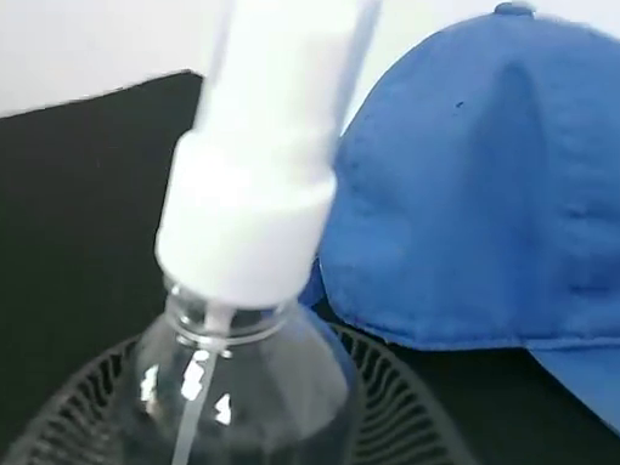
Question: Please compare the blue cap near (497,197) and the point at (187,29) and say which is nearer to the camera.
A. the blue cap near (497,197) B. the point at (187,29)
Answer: A.

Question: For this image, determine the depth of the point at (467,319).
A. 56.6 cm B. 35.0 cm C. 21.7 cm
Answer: C.

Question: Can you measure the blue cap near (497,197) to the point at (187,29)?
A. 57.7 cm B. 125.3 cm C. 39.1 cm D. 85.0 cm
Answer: C.

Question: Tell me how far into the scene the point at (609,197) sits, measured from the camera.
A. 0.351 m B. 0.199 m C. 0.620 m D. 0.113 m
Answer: B.

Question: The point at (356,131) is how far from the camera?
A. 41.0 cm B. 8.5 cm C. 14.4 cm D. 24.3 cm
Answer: D.

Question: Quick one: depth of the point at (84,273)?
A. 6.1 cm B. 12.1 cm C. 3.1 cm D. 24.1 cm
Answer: D.

